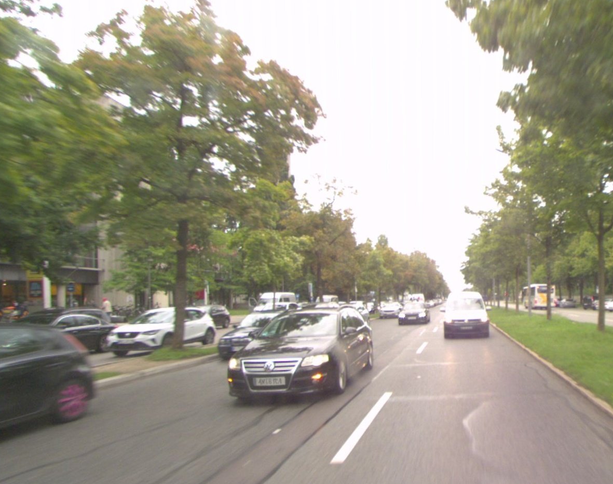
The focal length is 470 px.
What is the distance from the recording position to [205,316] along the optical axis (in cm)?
1971

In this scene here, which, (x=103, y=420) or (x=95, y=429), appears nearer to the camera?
(x=95, y=429)

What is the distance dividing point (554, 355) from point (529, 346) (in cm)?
244

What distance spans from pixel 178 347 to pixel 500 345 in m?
9.71

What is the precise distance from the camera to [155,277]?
42301 millimetres

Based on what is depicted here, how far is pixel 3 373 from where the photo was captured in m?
6.99

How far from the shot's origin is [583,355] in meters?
9.30

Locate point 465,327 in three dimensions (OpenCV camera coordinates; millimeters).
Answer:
(5808, 3089, 16390)

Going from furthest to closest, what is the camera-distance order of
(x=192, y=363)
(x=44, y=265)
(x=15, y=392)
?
(x=44, y=265)
(x=192, y=363)
(x=15, y=392)

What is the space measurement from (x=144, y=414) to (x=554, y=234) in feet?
57.7

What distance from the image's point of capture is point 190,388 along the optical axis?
10661mm

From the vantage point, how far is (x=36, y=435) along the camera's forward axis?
25.5 feet

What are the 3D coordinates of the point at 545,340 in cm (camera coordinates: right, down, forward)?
(719, 293, 1286)

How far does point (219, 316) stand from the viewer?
3348 centimetres

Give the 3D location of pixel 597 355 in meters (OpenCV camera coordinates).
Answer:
(6.48, 2.47, 9.12)

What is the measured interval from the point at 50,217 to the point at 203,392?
57.0 feet

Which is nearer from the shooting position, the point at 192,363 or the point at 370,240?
the point at 192,363

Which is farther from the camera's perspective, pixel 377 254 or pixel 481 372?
pixel 377 254

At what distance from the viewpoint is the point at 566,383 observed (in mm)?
7009

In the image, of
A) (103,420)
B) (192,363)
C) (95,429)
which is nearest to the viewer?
(95,429)

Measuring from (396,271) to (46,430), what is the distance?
42680 mm

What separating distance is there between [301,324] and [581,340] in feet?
27.8

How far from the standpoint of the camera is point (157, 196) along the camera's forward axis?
16.1 metres
